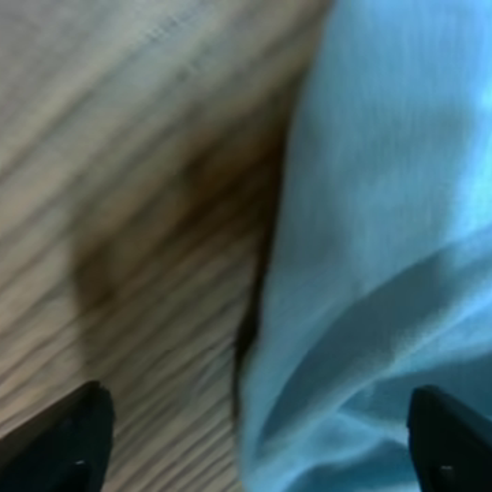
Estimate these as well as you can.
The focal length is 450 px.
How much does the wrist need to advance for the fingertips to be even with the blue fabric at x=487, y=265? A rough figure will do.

Approximately 26 mm

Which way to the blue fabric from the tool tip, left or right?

Right

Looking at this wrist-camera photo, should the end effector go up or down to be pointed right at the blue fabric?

Up

